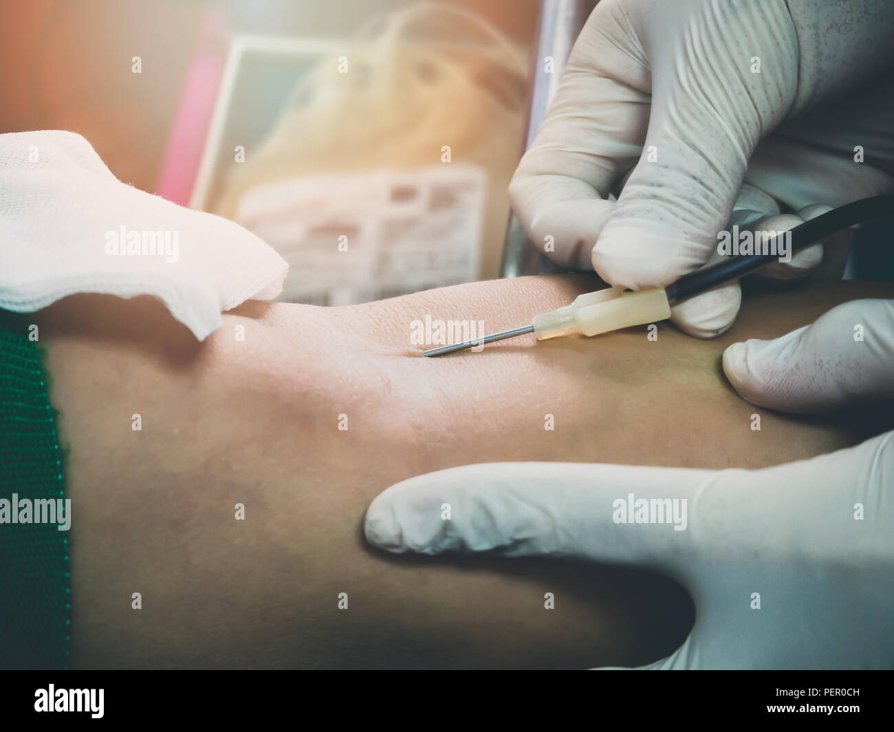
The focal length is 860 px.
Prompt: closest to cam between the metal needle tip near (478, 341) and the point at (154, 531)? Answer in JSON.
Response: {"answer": "point at (154, 531)"}

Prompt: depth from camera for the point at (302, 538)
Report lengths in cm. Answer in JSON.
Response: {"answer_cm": 17.1}

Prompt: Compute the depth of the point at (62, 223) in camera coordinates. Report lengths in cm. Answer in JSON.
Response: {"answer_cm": 17.0}

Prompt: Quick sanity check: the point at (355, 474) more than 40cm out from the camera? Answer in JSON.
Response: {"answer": false}

